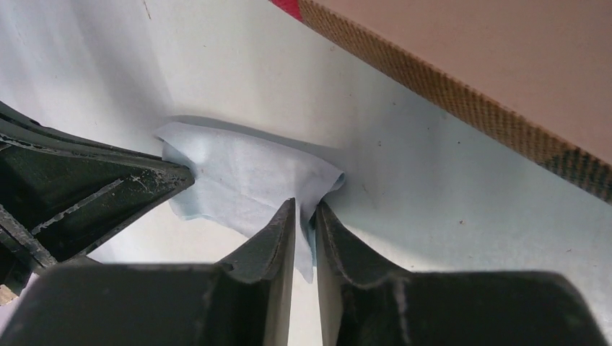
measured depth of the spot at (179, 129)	7.4 in
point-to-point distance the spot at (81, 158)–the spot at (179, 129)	2.1 in
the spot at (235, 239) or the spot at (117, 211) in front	The spot at (117, 211)
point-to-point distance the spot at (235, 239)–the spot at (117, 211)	2.8 in
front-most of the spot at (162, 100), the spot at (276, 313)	The spot at (276, 313)
